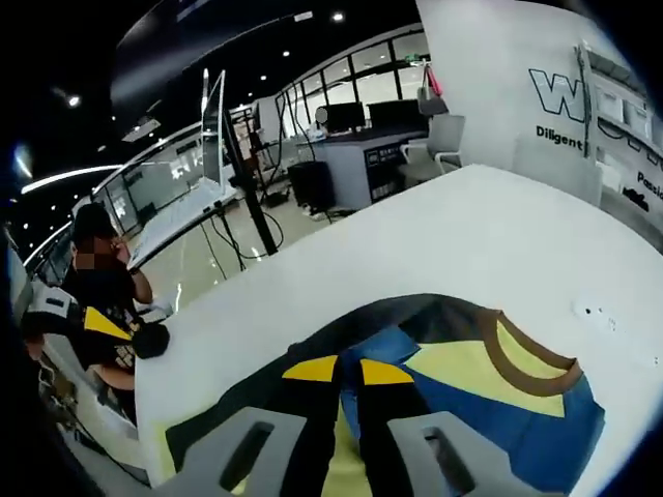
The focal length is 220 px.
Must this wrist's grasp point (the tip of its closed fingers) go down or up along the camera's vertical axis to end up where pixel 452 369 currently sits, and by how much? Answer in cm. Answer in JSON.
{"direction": "down", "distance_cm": 4.9}

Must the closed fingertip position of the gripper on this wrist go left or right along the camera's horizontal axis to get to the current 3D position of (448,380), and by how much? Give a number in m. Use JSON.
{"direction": "right", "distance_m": 0.086}

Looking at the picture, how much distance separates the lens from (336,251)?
0.372 metres

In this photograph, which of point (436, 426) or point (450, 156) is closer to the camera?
point (436, 426)

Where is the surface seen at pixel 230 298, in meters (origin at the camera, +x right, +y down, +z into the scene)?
(-0.180, 0.067, 0.319)

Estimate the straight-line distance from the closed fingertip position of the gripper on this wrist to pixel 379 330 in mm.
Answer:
80

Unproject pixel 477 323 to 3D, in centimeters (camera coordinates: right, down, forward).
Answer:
(14.7, 7.1, 19.6)

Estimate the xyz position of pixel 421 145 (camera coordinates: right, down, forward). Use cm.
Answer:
(76.0, -107.2, 179.0)

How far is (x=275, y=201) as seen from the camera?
9.802 feet

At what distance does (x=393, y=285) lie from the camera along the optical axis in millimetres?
281

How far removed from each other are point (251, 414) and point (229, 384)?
194mm

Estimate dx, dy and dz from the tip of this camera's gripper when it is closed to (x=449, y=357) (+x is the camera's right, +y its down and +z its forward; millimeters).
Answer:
(93, 41, 49)

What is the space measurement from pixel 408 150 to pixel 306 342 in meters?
2.075

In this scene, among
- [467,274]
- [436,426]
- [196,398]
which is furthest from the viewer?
[467,274]

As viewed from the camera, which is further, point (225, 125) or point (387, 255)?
point (225, 125)

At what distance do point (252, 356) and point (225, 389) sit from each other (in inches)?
2.17

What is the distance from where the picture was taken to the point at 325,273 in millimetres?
326

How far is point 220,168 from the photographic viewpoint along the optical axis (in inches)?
12.80

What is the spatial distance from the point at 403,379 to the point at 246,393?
177 millimetres

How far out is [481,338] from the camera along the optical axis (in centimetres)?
18.2

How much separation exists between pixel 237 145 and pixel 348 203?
5.848 feet

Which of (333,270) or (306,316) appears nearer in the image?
(306,316)

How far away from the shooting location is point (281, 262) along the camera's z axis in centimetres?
37.4

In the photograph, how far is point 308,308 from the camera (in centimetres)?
27.7

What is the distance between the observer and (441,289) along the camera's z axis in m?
0.258

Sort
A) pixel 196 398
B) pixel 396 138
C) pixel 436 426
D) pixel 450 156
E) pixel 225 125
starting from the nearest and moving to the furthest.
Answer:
pixel 436 426, pixel 196 398, pixel 225 125, pixel 450 156, pixel 396 138

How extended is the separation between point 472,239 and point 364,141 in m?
1.680
